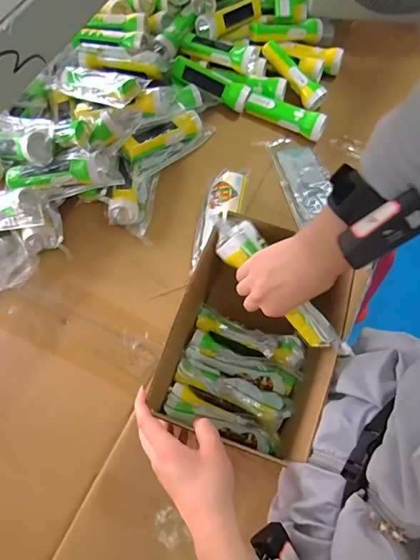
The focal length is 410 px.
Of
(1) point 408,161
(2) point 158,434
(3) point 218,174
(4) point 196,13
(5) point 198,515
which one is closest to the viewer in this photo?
(1) point 408,161

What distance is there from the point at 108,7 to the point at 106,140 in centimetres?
34.1

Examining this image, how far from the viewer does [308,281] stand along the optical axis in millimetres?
401

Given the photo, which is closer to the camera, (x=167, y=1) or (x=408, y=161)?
(x=408, y=161)

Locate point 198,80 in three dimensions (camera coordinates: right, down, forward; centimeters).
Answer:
(-2.6, -44.3, 90.0)

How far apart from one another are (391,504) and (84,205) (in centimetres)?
65.6

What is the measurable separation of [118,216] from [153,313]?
190 millimetres

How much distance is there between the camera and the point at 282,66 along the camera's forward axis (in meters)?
0.846

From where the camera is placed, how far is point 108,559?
543 millimetres

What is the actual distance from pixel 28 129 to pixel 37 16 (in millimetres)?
519

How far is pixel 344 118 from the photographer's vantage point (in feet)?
2.874

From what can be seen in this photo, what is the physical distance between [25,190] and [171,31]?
464 mm

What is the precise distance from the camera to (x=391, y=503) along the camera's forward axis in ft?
0.954

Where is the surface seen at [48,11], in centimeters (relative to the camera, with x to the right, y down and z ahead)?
(-10.3, -17.1, 25.9)

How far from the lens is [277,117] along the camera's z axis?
0.839 m

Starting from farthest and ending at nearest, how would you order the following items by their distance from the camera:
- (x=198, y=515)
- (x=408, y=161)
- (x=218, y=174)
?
(x=218, y=174)
(x=198, y=515)
(x=408, y=161)

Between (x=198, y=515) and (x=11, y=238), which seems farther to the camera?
(x=11, y=238)

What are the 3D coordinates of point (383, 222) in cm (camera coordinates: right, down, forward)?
(13.2, -4.4, 30.8)

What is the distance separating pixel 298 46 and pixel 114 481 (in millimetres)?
925

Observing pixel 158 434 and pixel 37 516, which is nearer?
pixel 158 434

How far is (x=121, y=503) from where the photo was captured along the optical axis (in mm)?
572

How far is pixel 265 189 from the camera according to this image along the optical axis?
0.801 meters

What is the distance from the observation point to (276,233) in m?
0.526
